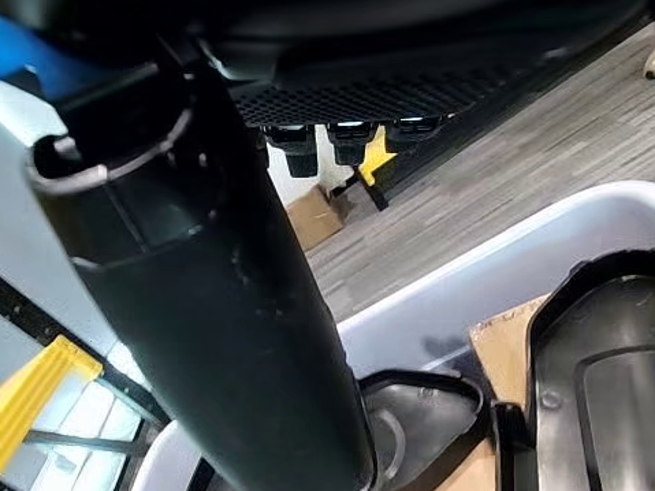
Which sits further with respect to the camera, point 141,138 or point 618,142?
point 618,142

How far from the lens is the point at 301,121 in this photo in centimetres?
8.5

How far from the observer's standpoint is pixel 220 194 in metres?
0.059

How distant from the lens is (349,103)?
7.7cm

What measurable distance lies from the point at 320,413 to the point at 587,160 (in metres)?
1.494

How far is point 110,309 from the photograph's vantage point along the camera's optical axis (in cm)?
6.3

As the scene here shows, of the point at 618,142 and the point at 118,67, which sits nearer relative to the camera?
the point at 118,67

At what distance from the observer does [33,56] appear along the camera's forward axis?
0.168 feet

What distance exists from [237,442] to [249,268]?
34mm

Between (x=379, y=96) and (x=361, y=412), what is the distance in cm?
6.6

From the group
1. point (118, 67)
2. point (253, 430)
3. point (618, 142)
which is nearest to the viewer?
point (118, 67)

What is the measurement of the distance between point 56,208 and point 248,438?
0.163 feet

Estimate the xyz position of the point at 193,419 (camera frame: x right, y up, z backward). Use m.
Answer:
(-0.024, -0.031, -0.072)

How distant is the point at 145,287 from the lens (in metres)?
0.060

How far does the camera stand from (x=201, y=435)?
74mm

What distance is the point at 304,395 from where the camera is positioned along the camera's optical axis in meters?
0.074

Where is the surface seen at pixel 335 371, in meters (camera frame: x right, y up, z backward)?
(0.002, -0.025, -0.081)

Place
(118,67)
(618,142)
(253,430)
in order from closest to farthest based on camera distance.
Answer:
(118,67) → (253,430) → (618,142)

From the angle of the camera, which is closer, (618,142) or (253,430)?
(253,430)

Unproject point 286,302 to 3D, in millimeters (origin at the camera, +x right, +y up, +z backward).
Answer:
(-7, -10, -69)

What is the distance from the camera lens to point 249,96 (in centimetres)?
7.0

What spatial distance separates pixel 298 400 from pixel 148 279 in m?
0.034

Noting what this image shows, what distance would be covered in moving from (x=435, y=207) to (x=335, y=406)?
1.593 metres
